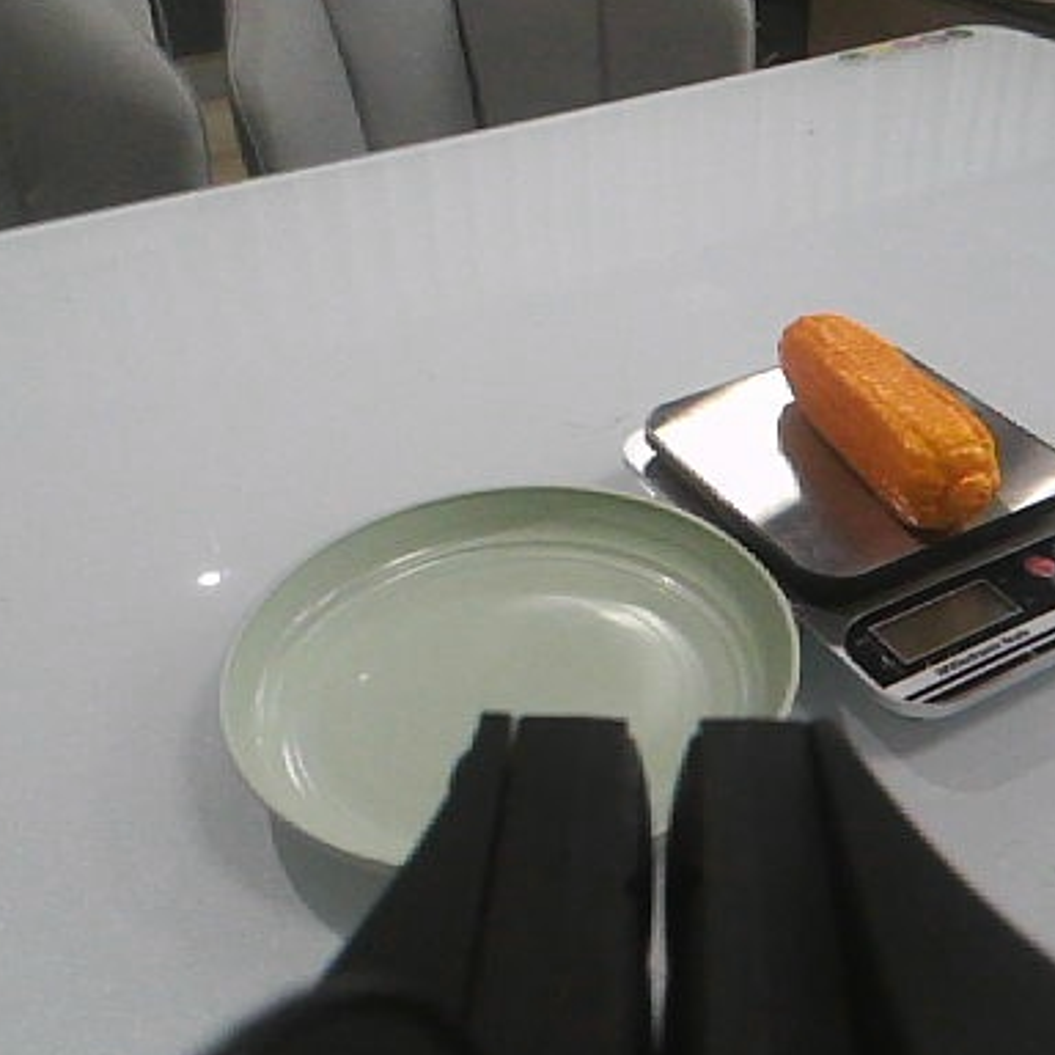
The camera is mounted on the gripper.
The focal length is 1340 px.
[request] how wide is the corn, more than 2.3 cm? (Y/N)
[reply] Y.
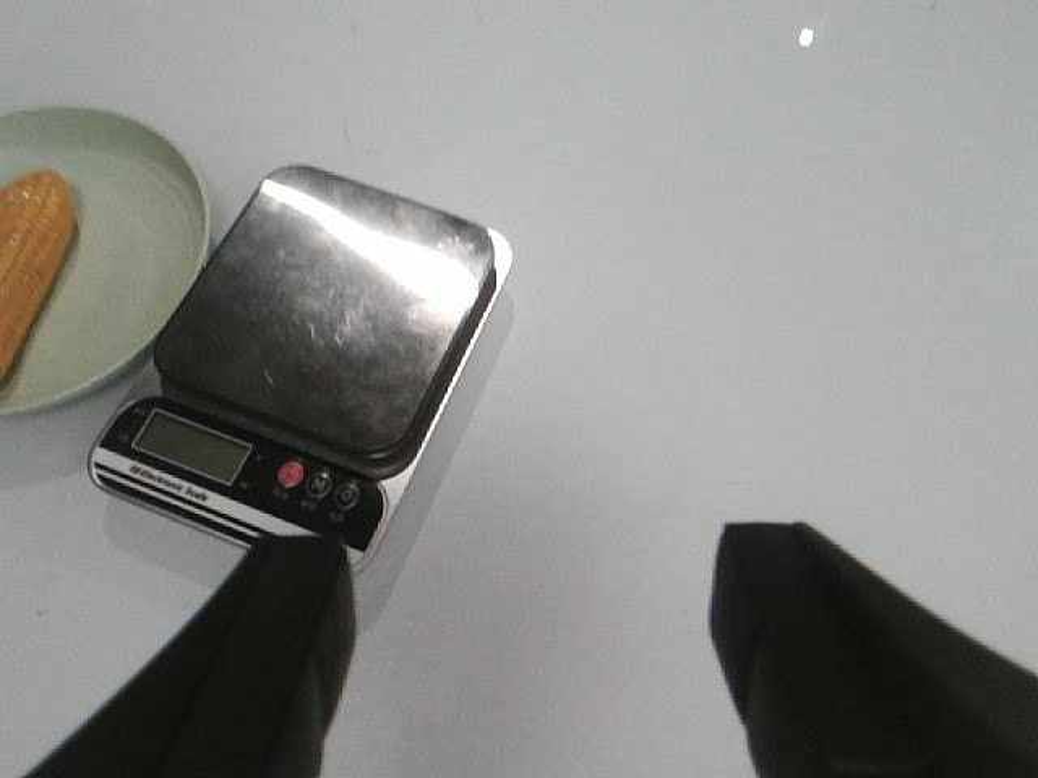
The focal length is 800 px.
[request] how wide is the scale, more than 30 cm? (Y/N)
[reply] N.
